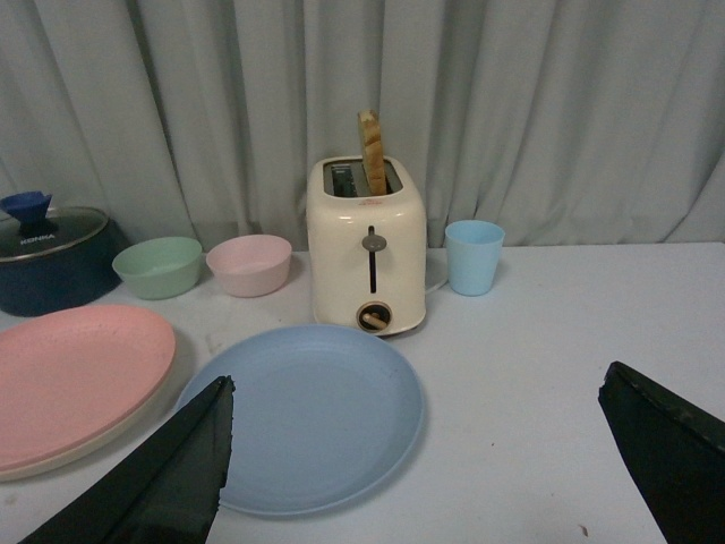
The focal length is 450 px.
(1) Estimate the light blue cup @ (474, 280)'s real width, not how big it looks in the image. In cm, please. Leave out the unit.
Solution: 6.5
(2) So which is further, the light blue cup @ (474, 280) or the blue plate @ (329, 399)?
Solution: light blue cup
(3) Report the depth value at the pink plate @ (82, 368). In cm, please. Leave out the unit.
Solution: 48.8
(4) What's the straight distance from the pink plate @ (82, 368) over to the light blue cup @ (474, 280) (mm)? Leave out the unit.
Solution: 474
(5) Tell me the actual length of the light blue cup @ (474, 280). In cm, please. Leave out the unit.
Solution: 10.3
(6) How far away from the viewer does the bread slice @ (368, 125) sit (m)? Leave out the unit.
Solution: 0.497
